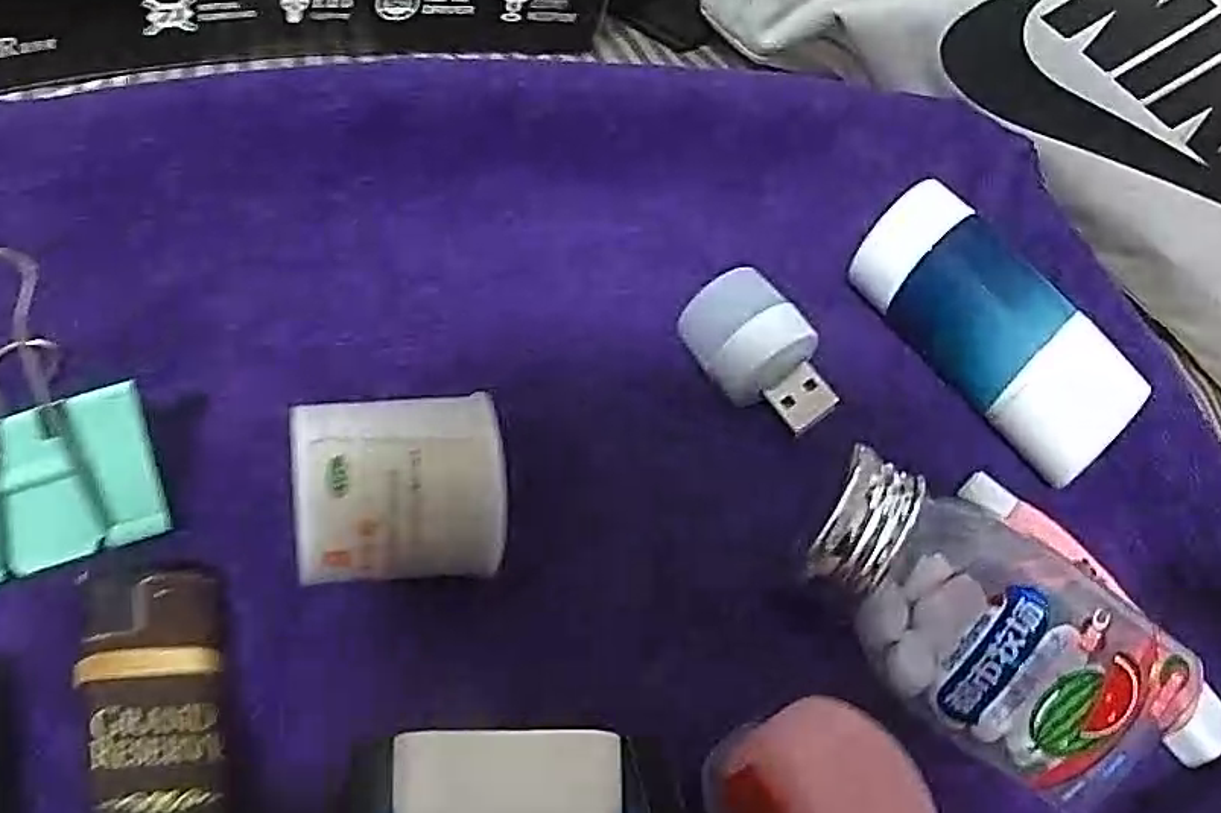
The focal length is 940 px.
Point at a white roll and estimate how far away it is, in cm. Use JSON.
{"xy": [399, 490], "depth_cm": 13.7}
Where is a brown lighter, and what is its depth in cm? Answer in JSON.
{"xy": [155, 763], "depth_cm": 12.5}
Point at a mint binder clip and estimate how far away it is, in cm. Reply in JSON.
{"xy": [41, 482], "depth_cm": 13.9}
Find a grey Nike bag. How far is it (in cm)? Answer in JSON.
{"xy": [1159, 79], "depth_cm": 18.9}
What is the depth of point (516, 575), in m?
0.162
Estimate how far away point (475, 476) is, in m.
0.139
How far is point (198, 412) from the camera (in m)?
0.166
